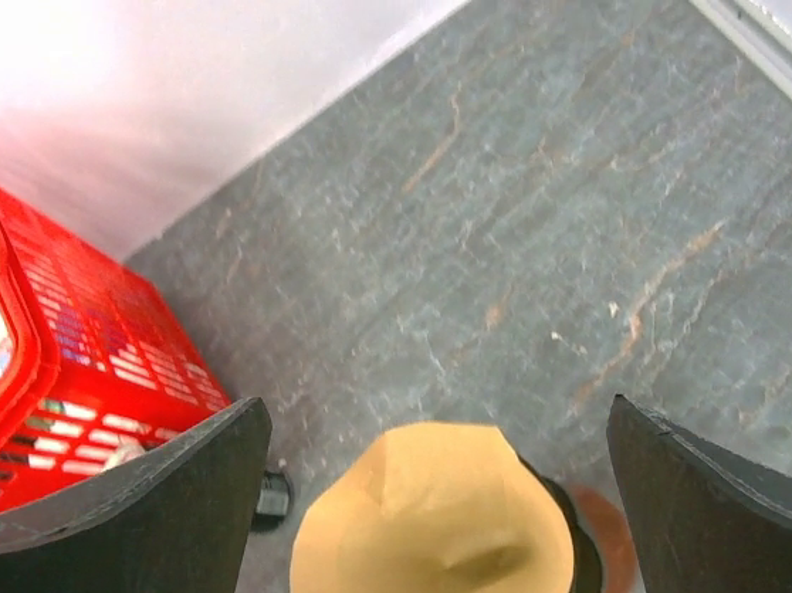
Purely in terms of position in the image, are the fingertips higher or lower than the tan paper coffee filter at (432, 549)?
higher
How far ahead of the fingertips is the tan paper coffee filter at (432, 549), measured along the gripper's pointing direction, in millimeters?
23 millimeters
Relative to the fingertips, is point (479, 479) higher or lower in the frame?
lower
